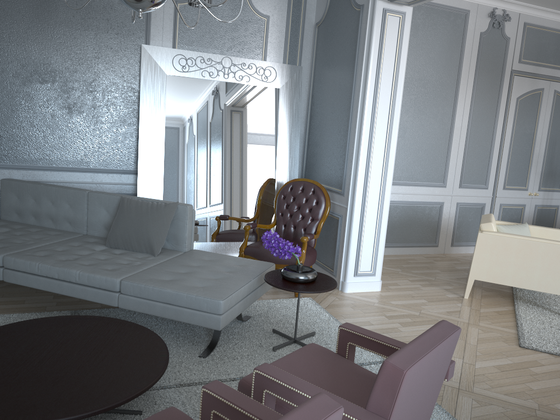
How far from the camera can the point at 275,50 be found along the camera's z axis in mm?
4300

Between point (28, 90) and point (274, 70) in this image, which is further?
point (274, 70)

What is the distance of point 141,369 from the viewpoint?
1.91 metres

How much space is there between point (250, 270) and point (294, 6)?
2.57 meters

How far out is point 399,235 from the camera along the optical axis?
5.14m

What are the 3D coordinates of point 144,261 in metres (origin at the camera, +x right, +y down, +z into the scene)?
(-0.81, 0.36, 2.90)

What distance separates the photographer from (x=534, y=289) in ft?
12.1

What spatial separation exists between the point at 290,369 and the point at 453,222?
4.10 m

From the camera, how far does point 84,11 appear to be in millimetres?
3709

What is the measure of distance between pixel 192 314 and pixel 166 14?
8.56ft

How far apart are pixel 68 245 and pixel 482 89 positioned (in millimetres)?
4365

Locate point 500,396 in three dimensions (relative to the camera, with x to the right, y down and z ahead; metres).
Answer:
(1.10, 0.97, 2.41)

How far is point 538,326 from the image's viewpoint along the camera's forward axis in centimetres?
338

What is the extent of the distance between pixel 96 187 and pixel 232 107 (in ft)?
4.28

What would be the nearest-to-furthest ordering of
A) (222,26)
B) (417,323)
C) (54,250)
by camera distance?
1. (54,250)
2. (417,323)
3. (222,26)

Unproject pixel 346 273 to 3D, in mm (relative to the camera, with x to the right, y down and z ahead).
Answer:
(518, 558, 3779)

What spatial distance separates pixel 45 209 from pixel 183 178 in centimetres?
107

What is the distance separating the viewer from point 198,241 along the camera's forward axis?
411 centimetres

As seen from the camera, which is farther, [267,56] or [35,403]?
[267,56]

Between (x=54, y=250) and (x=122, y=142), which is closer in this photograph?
(x=54, y=250)

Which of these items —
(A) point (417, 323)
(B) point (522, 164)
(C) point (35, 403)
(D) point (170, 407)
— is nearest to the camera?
(D) point (170, 407)

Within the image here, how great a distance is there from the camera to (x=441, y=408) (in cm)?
223

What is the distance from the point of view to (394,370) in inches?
51.0
